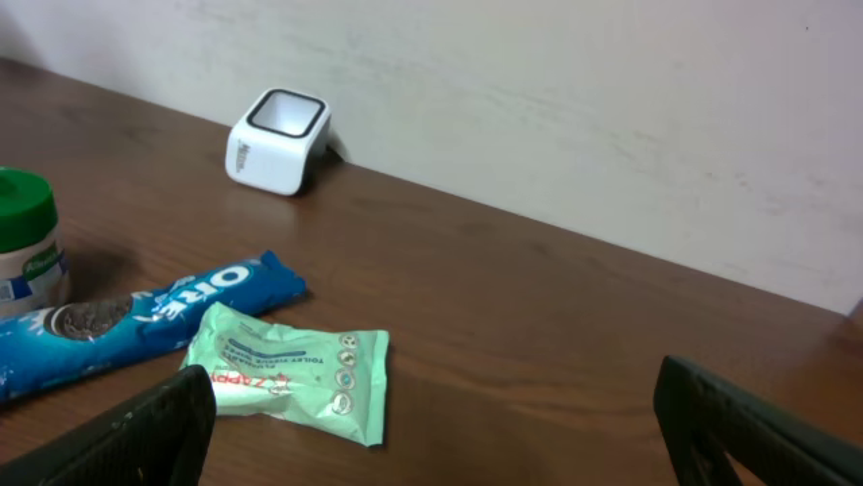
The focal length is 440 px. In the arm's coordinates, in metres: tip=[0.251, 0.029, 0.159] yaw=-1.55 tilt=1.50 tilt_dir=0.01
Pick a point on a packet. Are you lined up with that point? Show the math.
Packet: pixel (298, 375)
Going straight down, the gripper lands: below the picture
Gap right in the picture ≈ -0.047 m
Gap up in the picture ≈ 0.121 m
Picture right, in the arm's axes = (cos(yaw), sin(yaw)) = (cos(-1.55), sin(-1.55)) = (0.021, -1.000)
Picture up, in the arm's axes = (-sin(yaw), cos(yaw)) = (1.000, 0.021)
Move = gap right × picture right + gap up × picture up = -0.047 × (0.021, -1.000) + 0.121 × (1.000, 0.021) = (0.120, 0.050) m
Target = tip + move = (0.251, 0.029) + (0.120, 0.050) = (0.371, 0.079) m
Distance to move = √(0.120² + 0.050²) = 0.130 m
Lined up (within 0.02 m)? 0.130 ≥ 0.02, so no
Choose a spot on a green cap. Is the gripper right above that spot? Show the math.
Green cap: pixel (28, 209)
Going straight down, the gripper lands: below the picture
Gap right in the picture ≈ -0.215 m
Gap up in the picture ≈ 0.156 m
Picture right, in the arm's axes = (cos(yaw), sin(yaw)) = (cos(-1.55), sin(-1.55)) = (0.021, -1.000)
Picture up, in the arm's axes = (-sin(yaw), cos(yaw)) = (1.000, 0.021)
Move = gap right × picture right + gap up × picture up = -0.215 × (0.021, -1.000) + 0.156 × (1.000, 0.021) = (0.151, 0.218) m
Target = tip + move = (0.251, 0.029) + (0.151, 0.218) = (0.402, 0.247) m
Distance to move = √(0.151² + 0.218²) = 0.265 m
Lined up (within 0.02 m)? 0.265 ≥ 0.02, so no
